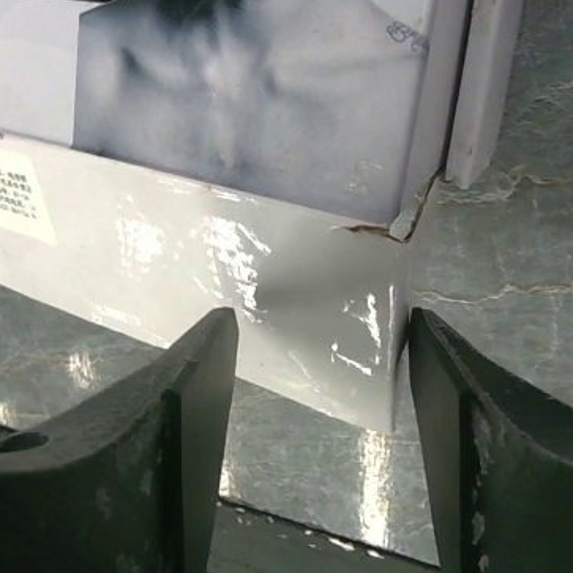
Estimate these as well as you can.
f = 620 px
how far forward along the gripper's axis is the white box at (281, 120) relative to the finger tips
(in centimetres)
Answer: 2.4 centimetres.
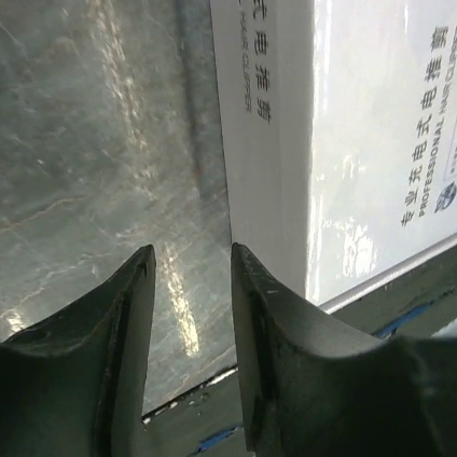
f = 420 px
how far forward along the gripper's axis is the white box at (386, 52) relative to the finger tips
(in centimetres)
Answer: 4.5 centimetres.
